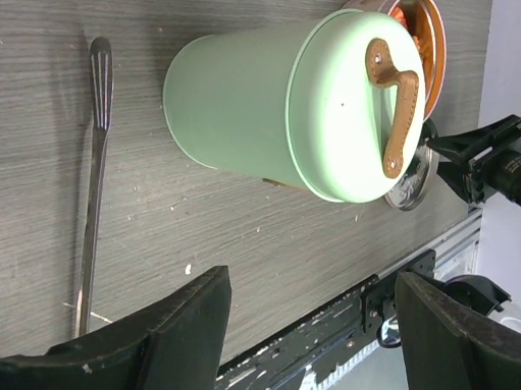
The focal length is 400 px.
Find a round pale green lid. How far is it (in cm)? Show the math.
Location: (339, 115)
Opposite edges: (345, 200), (364, 13)
Size in pixels = √((364 − 345)² + (200 − 13)²) = 188 px
Physical size ≈ 9.8 cm
Depth = focal length × physical size ÷ size in pixels = 400 × 9.8 ÷ 188 = 20.9 cm
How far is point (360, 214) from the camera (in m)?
0.516
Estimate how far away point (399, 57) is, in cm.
22.3
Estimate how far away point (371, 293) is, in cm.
56.9
